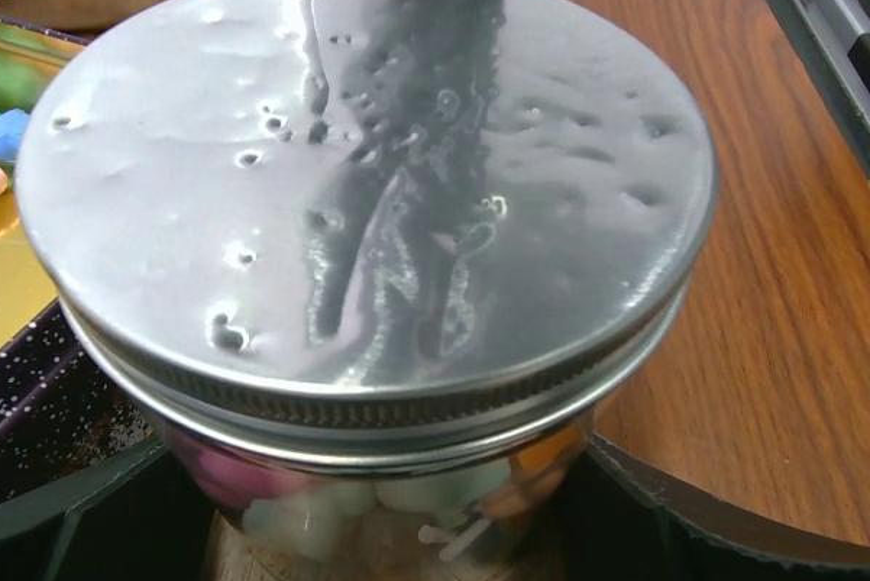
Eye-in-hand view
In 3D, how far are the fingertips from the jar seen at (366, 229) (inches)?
It measures 3.8 inches.
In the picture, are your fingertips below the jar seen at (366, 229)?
Yes.
